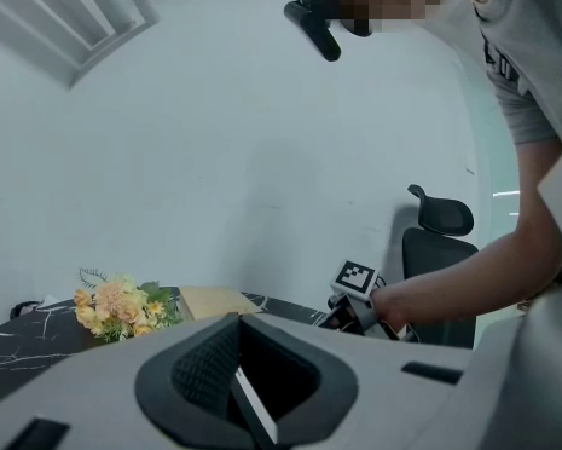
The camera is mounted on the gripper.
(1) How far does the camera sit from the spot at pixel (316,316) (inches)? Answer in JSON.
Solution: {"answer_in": 20.1}
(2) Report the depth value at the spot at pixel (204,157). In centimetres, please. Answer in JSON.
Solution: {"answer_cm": 60.9}
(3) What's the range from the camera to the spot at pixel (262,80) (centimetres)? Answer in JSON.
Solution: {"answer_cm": 64.6}
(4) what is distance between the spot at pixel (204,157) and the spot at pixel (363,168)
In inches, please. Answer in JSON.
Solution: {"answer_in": 23.8}
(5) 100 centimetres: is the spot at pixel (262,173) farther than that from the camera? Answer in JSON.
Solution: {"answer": false}
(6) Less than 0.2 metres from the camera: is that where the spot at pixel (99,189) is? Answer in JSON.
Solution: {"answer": false}
